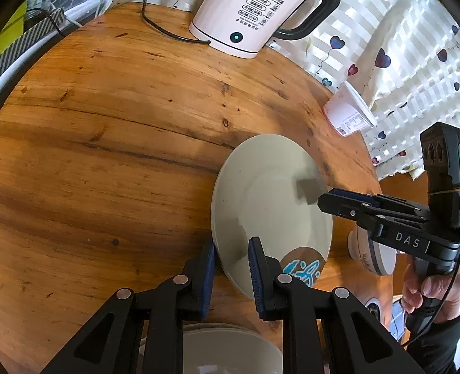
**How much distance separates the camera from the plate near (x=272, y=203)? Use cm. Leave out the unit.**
16.1

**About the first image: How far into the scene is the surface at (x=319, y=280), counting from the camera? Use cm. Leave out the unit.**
18.3

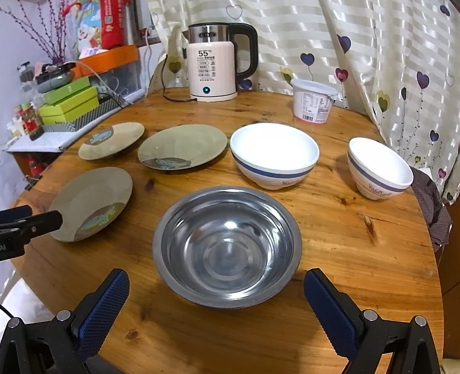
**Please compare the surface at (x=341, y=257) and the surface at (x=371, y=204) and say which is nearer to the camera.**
surface at (x=341, y=257)

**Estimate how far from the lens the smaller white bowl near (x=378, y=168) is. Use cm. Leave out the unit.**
27.4

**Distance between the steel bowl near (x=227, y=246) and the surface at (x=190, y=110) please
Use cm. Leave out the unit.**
42.1

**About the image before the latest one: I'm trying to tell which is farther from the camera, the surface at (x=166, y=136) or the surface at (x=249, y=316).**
surface at (x=166, y=136)

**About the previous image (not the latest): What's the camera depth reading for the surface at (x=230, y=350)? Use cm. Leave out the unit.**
8.7

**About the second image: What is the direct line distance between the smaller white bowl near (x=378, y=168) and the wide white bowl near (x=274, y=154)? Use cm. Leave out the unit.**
17.8

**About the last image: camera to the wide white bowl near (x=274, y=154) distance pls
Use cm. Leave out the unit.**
28.5

